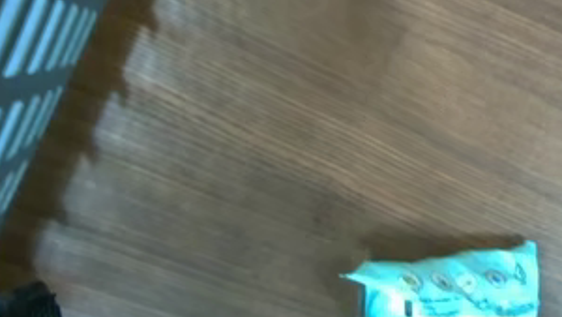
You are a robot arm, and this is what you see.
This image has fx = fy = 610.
Let me know the depth of the spot at pixel 193,79. 33.4 centimetres
depth of the spot at pixel 401,25 33.2 centimetres
what is distance of the spot at pixel 413,8 to the camera 33.1 centimetres
What's the distance from my viewpoint to the spot at pixel 257,17? 33.1 centimetres
Report the depth value at the spot at pixel 323,280. 35.1 centimetres
